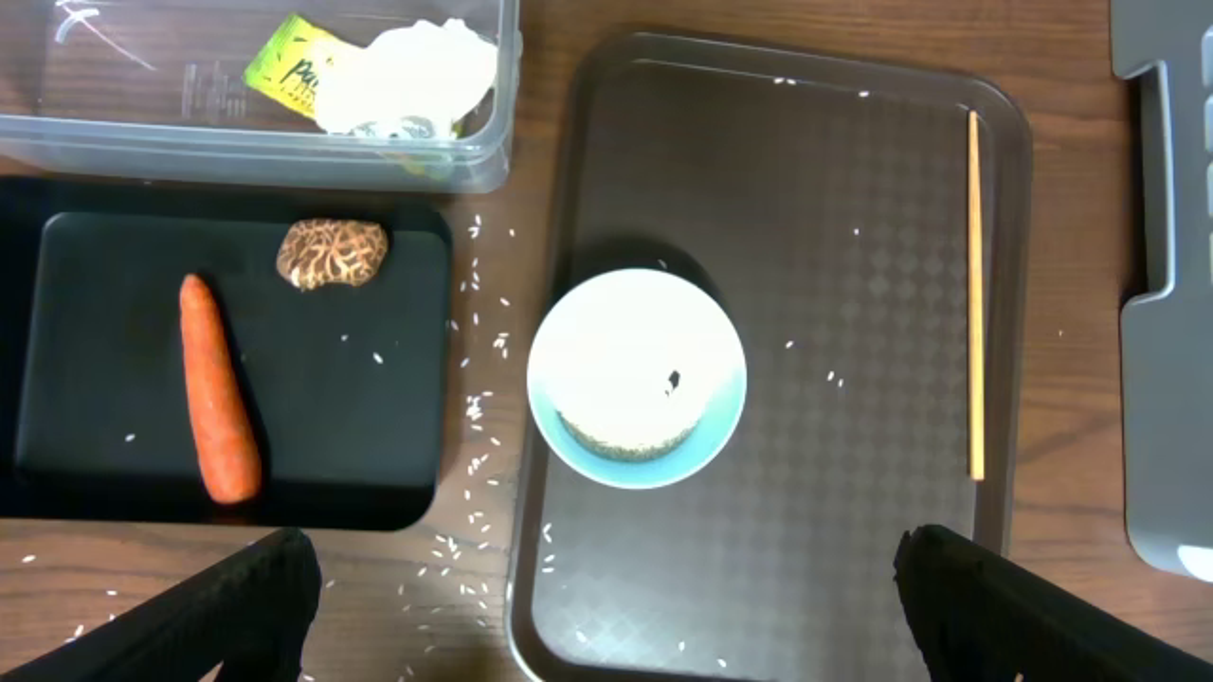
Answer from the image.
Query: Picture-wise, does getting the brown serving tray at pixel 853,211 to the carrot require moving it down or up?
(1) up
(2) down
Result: (2) down
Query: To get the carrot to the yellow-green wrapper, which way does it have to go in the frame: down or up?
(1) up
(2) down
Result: (1) up
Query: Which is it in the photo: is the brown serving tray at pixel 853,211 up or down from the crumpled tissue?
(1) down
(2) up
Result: (1) down
